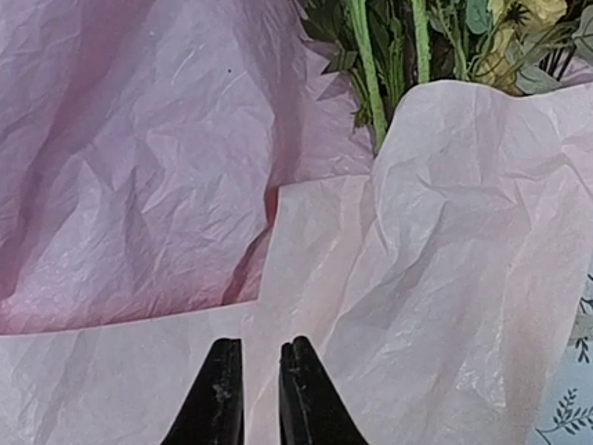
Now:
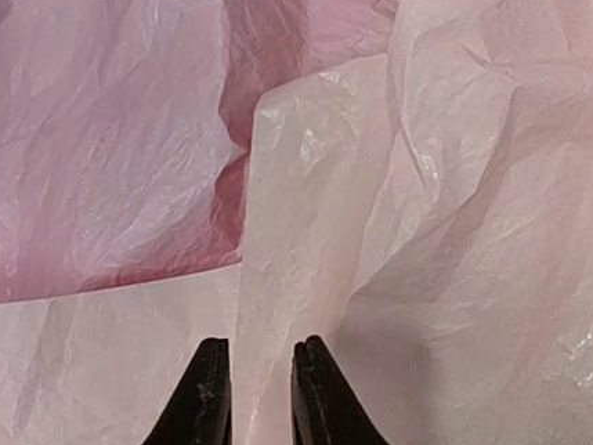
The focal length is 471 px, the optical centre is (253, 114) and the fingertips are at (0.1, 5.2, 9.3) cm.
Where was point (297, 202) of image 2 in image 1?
[299, 264]
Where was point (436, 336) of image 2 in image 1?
[386, 351]
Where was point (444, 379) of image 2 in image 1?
[390, 381]
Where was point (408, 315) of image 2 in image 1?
[370, 335]
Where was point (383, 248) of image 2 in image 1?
[360, 289]
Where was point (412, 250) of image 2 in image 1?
[377, 292]
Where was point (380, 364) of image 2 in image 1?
[351, 367]
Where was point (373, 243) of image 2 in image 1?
[354, 286]
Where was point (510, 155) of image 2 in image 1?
[438, 241]
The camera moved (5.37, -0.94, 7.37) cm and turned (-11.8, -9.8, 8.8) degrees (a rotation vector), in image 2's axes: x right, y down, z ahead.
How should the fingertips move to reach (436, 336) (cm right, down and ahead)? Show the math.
Match in image 1: (386, 351)
Lens distortion: large, but it mostly cancels out here
With the camera's turn undone = (386, 351) rotated by (11.8, 9.8, -8.8) degrees = (492, 223)
Parallax in y = 223 − 336 = -113 px
Pixels from centre = 223 − 114 = 109 px
Depth = (focal length × move down − pixels from centre × move ahead) ÷ parallax = (471 × (-0.94) − 109 × 7.37) ÷ (-113) = (-442.74 − 803.33) ÷ (-113) = -1246.07 ÷ (-113) = 11.0 cm
Right of the camera ≈ 4.9 cm
Down from the camera ≈ 5.9 cm
From the fingertips = (right, down, depth) − fingertips = (4.9, 5.9, 11.0) − (0.1, 5.2, 9.3) = (4.8, 0.7, 1.7) cm
Between the fingers? maybe
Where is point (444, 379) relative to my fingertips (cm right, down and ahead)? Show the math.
Match in image 1: (390, 381)
Lens distortion: large, but it mostly cancels out here
With the camera's turn undone = (390, 381) rotated by (11.8, 9.8, -8.8) degrees = (499, 250)
Parallax in y = 250 − 379 = -129 px
Pixels from centre = 250 − 114 = 136 px
Depth = (focal length × move down − pixels from centre × move ahead) ÷ parallax = (471 × (-0.94) − 136 × 7.37) ÷ (-129) = (-442.74 − 1002.32) ÷ (-129) = -1445.06 ÷ (-129) = 11.2 cm
Right of the camera ≈ 5.4 cm
Down from the camera ≈ 7.5 cm
From the fingertips = (right, down, depth) − fingertips = (5.4, 7.5, 11.2) − (0.1, 5.2, 9.3) = (5.3, 2.3, 1.9) cm
Between the fingers? no
